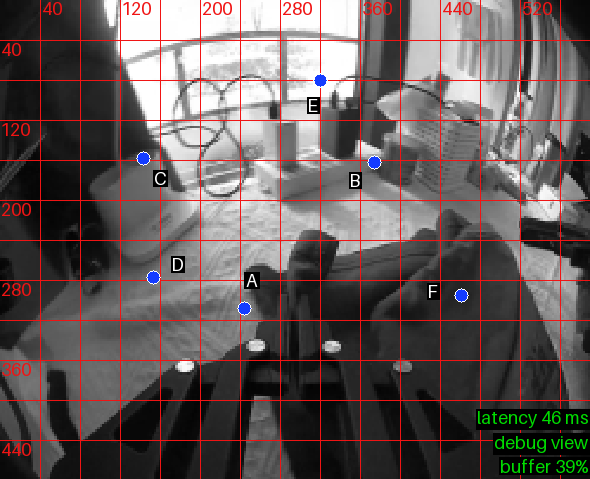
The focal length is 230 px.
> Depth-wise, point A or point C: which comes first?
point A
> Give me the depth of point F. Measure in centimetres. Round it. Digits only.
13
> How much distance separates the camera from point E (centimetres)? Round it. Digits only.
157
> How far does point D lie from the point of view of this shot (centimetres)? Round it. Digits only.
18
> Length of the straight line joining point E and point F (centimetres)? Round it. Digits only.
204
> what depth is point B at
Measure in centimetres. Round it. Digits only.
30
